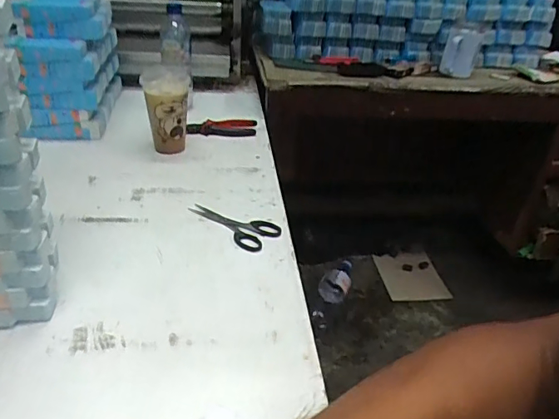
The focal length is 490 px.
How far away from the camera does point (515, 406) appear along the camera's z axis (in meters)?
0.309

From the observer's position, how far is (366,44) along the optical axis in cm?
116.7

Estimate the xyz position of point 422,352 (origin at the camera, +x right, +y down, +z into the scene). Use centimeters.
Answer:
(9.1, 9.1, 31.3)

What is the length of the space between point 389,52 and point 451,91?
0.588ft

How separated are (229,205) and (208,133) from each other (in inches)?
11.70

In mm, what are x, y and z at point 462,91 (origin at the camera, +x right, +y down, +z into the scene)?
(425, -276, 1144)

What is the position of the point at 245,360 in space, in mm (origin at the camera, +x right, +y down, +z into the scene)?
(-35, 157, 512)

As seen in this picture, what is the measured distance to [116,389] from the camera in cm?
47.4

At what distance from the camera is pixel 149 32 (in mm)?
1155

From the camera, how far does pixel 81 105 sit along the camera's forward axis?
95.6 cm

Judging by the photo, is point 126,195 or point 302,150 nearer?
point 126,195

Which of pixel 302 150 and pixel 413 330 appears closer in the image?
pixel 302 150

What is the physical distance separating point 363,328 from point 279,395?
1.027m

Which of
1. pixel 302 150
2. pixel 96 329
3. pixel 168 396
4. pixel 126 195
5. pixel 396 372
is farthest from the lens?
pixel 302 150

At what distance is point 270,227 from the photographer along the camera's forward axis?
0.725m

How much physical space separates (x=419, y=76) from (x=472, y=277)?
71.8 cm

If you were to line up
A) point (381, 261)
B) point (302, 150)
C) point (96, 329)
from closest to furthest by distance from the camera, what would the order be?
1. point (96, 329)
2. point (302, 150)
3. point (381, 261)

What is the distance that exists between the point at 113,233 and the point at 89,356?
230 millimetres

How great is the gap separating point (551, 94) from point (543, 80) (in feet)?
0.191

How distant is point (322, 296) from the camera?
1.475 metres

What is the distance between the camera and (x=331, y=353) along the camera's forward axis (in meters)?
1.347

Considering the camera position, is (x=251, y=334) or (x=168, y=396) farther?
(x=251, y=334)

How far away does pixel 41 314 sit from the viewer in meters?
0.545
